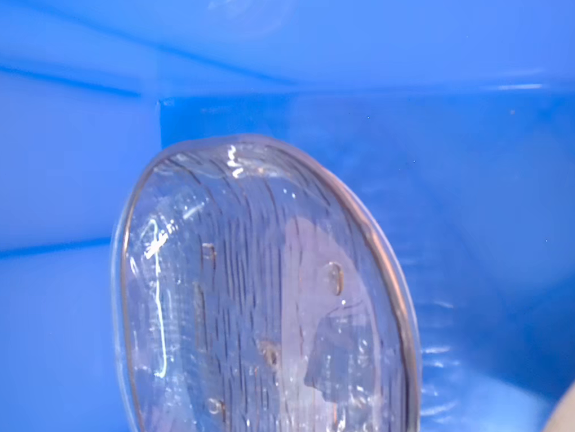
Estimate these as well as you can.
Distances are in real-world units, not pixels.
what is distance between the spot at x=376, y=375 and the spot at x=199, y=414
8.8cm
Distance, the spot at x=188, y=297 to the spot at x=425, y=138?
10.7cm
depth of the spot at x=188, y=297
15.9cm
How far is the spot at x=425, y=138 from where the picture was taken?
10.6cm
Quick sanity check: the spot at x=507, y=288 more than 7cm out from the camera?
yep
